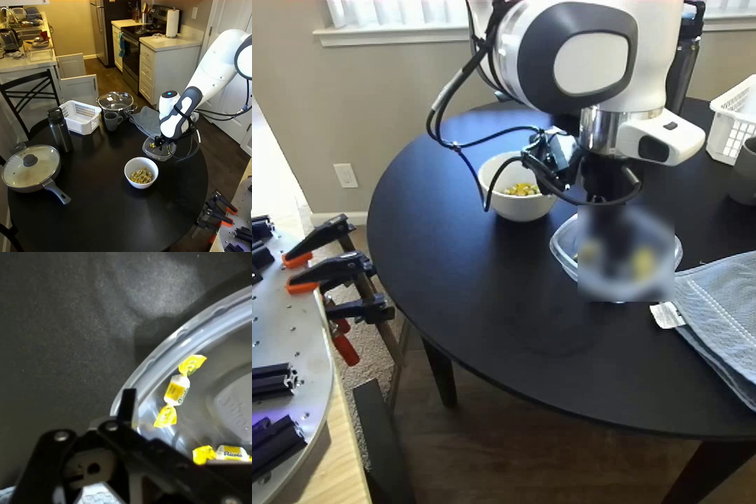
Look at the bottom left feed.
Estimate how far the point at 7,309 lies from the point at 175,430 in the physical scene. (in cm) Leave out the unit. 15.9
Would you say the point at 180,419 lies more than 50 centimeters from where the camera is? Nope
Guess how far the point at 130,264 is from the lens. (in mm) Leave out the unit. 193
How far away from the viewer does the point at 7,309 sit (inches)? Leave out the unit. 9.0
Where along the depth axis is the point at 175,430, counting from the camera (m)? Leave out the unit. 0.230
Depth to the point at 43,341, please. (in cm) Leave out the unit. 23.1
